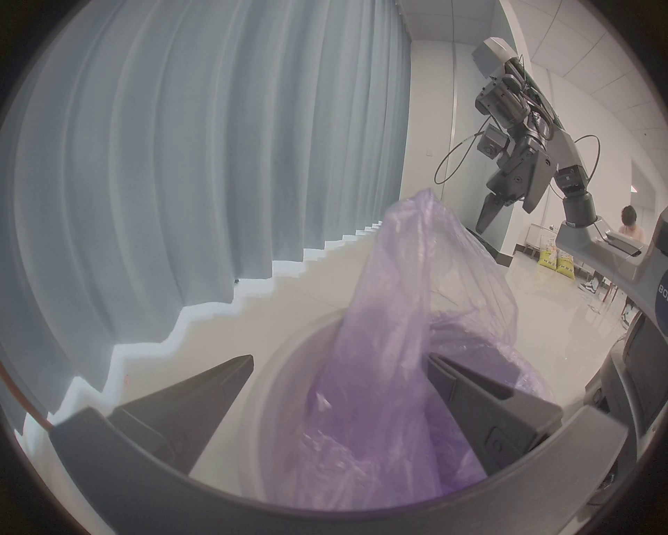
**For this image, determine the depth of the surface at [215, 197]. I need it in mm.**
355mm

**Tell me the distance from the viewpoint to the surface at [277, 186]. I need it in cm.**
62.3cm

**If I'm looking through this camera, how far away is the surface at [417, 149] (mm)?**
2010mm

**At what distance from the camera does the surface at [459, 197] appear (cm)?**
205.9cm

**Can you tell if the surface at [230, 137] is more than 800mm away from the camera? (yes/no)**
No

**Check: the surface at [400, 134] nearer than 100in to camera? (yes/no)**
Yes

